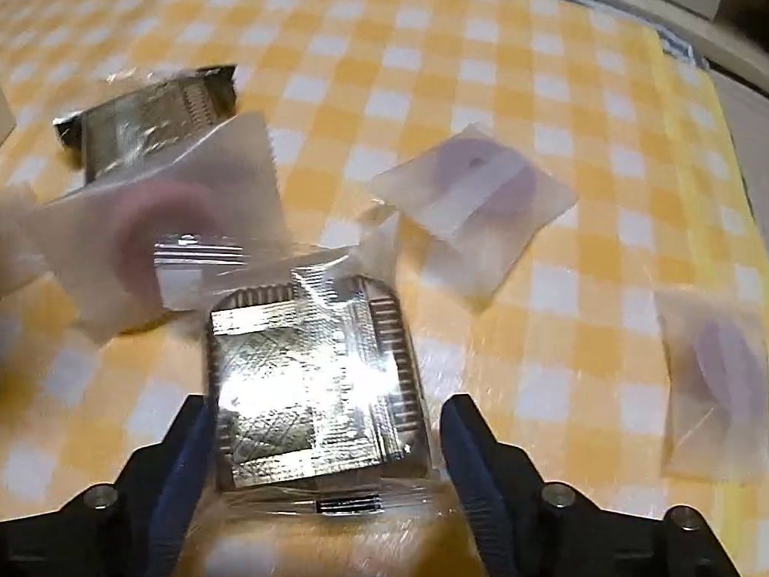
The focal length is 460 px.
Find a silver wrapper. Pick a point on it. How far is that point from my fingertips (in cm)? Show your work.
Where the fingertips would meet: pixel (328, 410), depth ≈ 12.9 cm
Silver wrapper: pixel (312, 366), depth ≈ 11.7 cm
Ahead = object depth - fingertip depth = 11.7 - 12.9 = -1.2 cm
Right of the fingertips ≈ -0.4 cm
Down from the fingertips ≈ -1.5 cm
Total distance = √(ahead² + right² + down²) = √((-1.2)² + (-0.4)² + (-1.5)²) = 2.0 cm
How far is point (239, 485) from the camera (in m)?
0.104
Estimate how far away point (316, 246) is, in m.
0.158
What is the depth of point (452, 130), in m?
0.191
